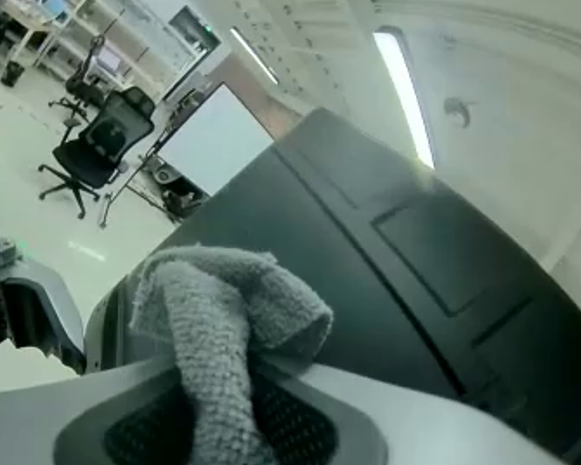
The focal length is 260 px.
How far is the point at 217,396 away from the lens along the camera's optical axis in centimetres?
7.2

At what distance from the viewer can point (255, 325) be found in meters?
0.099

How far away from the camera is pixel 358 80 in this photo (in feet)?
9.149

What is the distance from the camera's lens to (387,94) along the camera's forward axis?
250.4 cm

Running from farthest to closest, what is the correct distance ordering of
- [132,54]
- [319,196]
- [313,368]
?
[132,54] > [319,196] > [313,368]

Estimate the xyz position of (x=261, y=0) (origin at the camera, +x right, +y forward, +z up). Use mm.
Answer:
(-210, 2436, 2699)

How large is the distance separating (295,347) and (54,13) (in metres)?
4.620

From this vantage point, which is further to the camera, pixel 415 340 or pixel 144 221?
pixel 144 221

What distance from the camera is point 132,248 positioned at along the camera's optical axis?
7.506 feet

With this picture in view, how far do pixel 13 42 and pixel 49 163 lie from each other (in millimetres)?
2257

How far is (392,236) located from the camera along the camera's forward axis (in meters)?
0.285

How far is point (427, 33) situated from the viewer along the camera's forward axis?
1.464 meters

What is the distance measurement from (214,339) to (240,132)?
97.89 inches

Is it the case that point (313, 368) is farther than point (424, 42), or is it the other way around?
point (424, 42)

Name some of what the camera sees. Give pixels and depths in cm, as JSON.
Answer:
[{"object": "cloth", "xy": [221, 368], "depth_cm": 7.8}]

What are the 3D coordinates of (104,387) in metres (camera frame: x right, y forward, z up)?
(-0.052, 0.058, -0.047)

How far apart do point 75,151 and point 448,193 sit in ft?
8.204

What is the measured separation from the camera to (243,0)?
3.094 m
